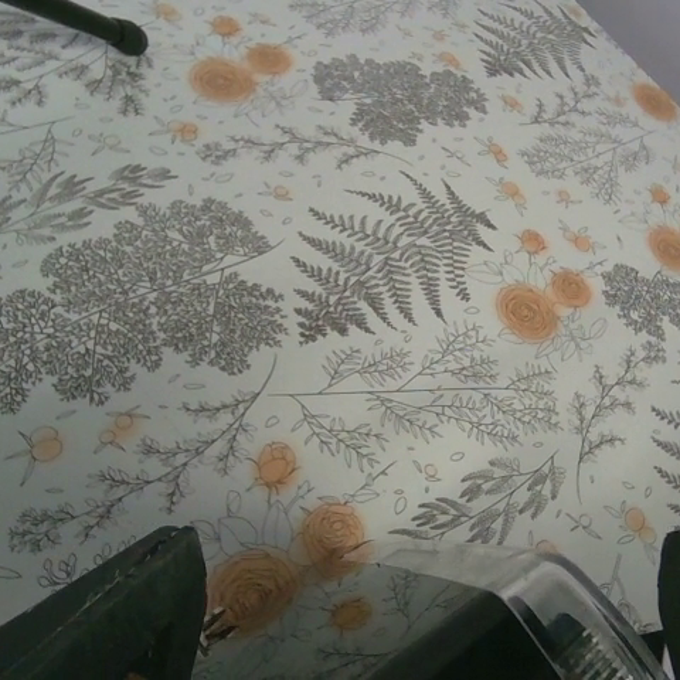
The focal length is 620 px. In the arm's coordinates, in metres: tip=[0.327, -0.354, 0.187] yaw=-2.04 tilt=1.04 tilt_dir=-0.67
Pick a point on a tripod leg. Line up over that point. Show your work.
Tripod leg: pixel (125, 31)
Where the gripper would land: (286, 660)
Offset right in the image ~ -0.134 m
Offset up in the image ~ 0.315 m
Image right, in the arm's axes = (cos(yaw), sin(yaw)) = (cos(-2.04), sin(-2.04)) = (-0.452, -0.892)
Image up, in the arm's axes = (-sin(yaw), cos(yaw)) = (0.892, -0.452)
Move = offset right * image right + offset up * image up = -0.134 * (-0.452, -0.892) + 0.315 * (0.892, -0.452) = (0.342, -0.023) m
Goal = tip + move = (0.327, -0.354) + (0.342, -0.023) = (0.669, -0.377) m
Distance to move = sqrt(0.342**2 + (-0.023)**2) = 0.343 m
Lined up to begin with (within 0.02 m)? 0.343 >= 0.02, so no
